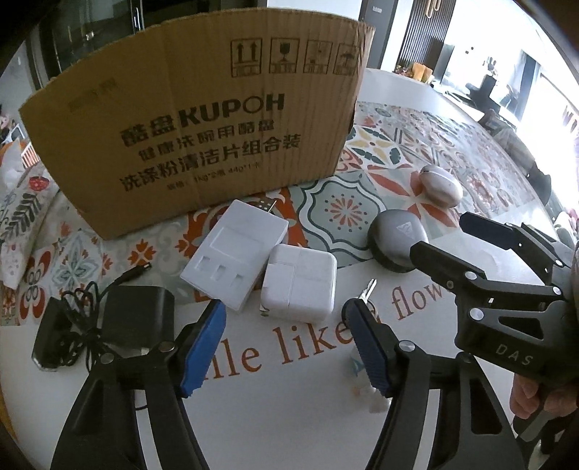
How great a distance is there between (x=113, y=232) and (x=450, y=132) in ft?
1.925

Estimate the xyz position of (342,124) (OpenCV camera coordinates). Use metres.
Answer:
(0.042, -0.092, 0.147)

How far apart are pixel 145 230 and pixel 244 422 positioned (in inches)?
6.82

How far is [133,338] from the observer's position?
103mm

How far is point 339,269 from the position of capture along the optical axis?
0.545 ft

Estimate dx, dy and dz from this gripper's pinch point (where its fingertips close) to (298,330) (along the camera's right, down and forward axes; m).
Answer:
(0.008, 0.022, 0.012)

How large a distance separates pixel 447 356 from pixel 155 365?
0.660ft

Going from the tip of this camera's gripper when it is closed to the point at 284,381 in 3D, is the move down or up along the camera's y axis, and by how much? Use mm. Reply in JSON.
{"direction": "down", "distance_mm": 53}

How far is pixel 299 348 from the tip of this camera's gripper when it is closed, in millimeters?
35

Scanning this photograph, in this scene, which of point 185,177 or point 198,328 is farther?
point 185,177

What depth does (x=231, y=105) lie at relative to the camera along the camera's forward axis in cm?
11.0

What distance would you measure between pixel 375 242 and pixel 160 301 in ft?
0.503

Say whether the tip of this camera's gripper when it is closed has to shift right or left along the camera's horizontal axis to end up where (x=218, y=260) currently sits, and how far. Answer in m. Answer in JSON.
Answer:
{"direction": "left", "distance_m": 0.046}

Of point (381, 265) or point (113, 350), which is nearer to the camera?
point (113, 350)

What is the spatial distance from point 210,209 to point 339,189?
12.2 cm

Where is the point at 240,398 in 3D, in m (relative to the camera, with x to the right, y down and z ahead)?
(-0.030, 0.098, 0.116)

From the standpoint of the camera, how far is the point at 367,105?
1.069 ft

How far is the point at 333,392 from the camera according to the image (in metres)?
0.122

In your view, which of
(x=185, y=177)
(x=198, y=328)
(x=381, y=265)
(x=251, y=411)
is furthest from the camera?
(x=381, y=265)

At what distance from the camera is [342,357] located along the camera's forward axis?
0.134 m

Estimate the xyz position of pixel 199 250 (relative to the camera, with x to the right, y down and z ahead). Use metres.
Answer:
(-0.061, 0.003, 0.147)

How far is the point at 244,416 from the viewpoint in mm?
110

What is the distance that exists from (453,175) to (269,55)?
0.306m

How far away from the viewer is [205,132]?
0.392 feet

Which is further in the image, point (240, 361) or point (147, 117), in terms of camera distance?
point (240, 361)

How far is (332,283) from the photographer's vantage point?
131mm

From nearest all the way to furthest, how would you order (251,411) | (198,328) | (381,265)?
(198,328) < (251,411) < (381,265)
